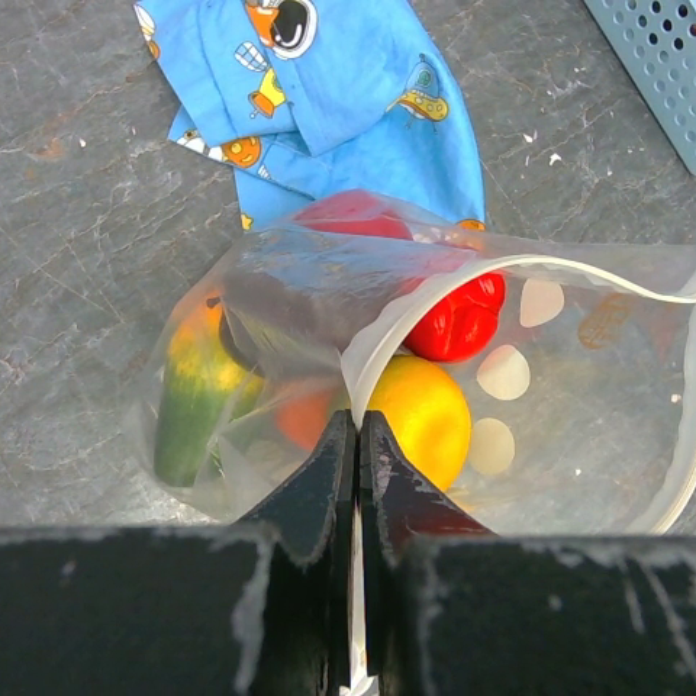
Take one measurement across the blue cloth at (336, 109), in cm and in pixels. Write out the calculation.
True size ≈ 18.7 cm
Endpoints: (178, 115), (463, 105)
Size in pixels = √((463 - 178)² + (115 - 105)²) = 285 px
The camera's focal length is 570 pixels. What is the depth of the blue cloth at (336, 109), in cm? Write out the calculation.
Depth = focal length × true size / size in pixels = 570 × 18.7 / 285 = 37.4 cm
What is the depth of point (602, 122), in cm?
43.3
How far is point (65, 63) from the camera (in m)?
0.366
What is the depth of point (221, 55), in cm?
35.7
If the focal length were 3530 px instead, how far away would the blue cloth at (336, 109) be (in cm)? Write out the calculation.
Depth = focal length × true size / size in pixels = 3530 × 18.7 / 285 = 231.6 cm
